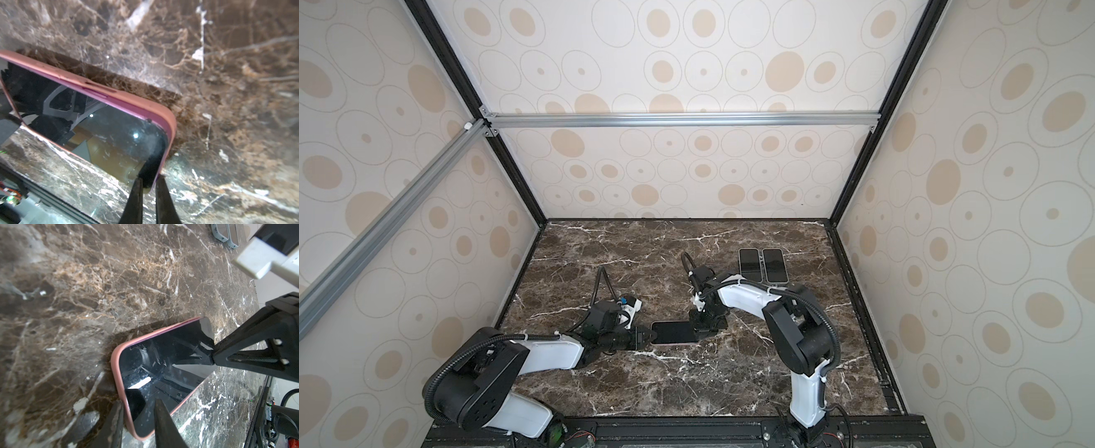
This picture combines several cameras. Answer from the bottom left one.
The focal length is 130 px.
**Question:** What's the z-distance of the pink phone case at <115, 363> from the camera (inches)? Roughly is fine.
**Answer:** 3 inches

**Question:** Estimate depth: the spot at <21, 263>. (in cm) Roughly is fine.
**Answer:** 7 centimeters

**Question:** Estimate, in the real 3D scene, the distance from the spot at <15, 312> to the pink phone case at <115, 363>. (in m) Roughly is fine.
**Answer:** 0.06 meters

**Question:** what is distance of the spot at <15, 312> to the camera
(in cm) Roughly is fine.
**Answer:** 6 centimeters

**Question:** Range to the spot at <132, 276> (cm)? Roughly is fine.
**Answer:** 12 centimeters

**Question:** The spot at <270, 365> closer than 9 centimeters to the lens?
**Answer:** no

